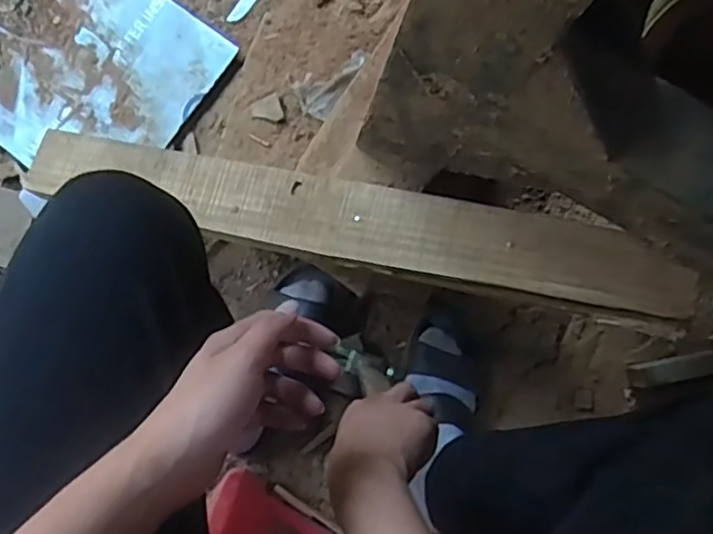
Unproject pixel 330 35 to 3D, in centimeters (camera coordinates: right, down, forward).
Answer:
(-4.0, -34.8, 102.3)

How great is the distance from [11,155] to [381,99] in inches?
24.14

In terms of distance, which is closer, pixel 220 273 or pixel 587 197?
pixel 587 197

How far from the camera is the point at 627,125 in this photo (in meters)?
0.554

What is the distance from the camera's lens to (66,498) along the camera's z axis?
13.25 inches

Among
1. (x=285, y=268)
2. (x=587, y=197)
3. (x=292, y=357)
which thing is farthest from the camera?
(x=285, y=268)

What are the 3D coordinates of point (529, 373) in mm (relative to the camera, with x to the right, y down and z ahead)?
(236, 146, 952)

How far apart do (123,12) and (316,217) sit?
53.5 cm

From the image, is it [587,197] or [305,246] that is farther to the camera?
[305,246]

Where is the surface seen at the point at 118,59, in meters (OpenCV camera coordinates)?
(-0.362, -0.316, 1.018)

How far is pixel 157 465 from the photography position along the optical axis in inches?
13.92

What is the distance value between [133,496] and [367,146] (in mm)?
558

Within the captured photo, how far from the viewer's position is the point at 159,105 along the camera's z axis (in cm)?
100.4

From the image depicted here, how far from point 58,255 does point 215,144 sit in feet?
1.996

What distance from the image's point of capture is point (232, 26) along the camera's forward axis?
40.87 inches

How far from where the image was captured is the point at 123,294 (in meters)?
0.420

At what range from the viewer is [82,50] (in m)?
1.019

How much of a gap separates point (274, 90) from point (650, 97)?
0.564 meters

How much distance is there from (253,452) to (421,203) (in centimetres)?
40.3

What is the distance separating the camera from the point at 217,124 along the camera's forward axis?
39.63 inches

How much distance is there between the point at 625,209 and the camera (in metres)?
0.633

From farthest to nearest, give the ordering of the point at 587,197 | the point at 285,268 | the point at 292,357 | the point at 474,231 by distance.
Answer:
the point at 285,268 > the point at 474,231 > the point at 587,197 > the point at 292,357

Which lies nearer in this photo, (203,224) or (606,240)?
(606,240)
